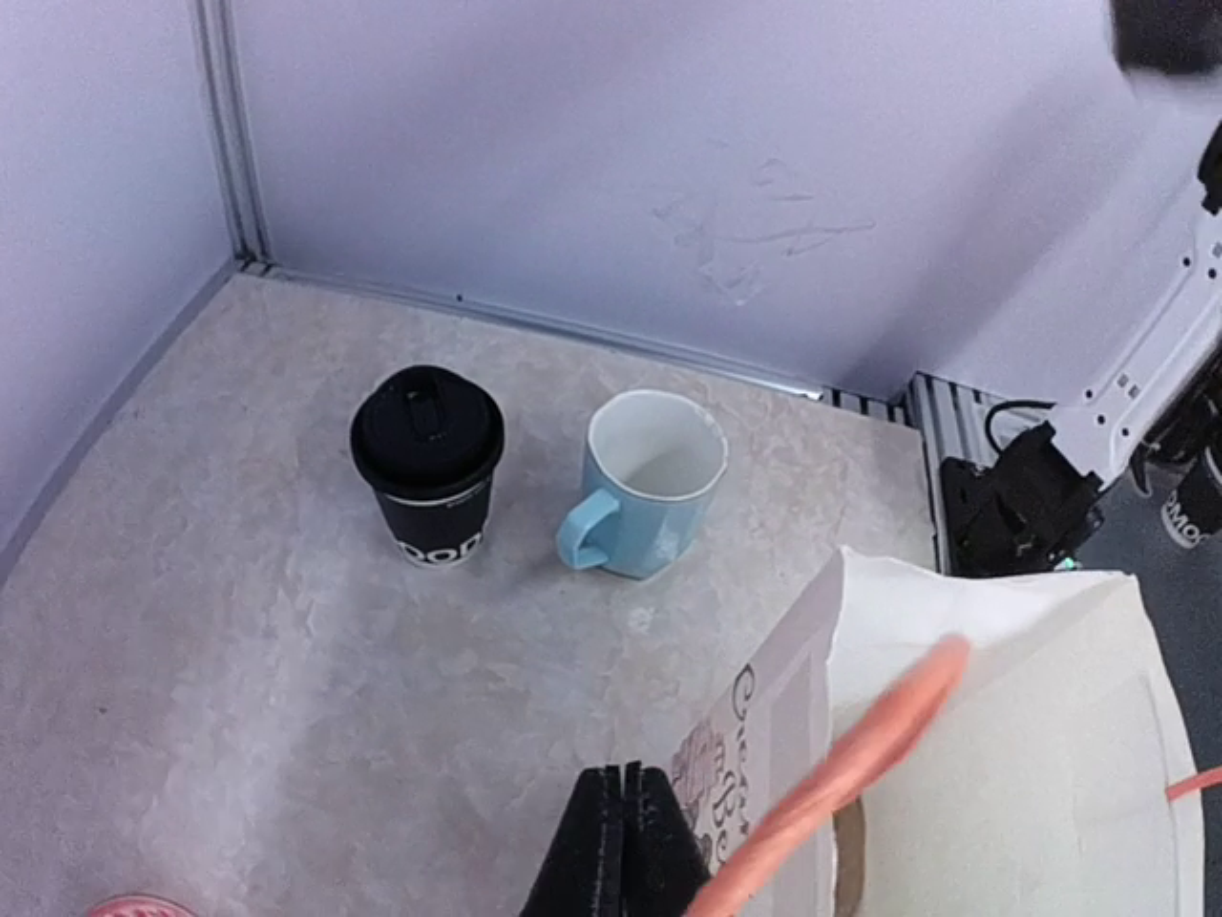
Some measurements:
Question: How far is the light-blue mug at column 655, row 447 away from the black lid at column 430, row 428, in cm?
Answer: 13.8 cm

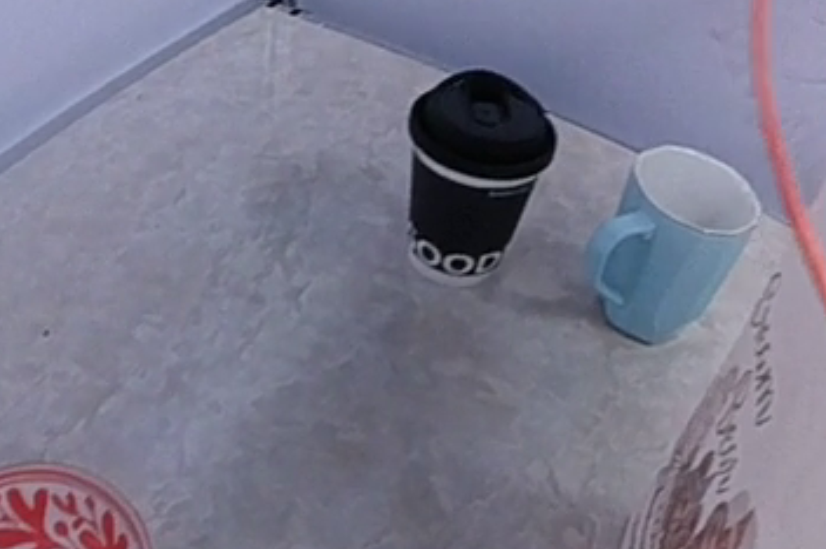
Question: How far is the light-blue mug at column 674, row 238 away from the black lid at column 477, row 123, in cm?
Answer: 13.1 cm

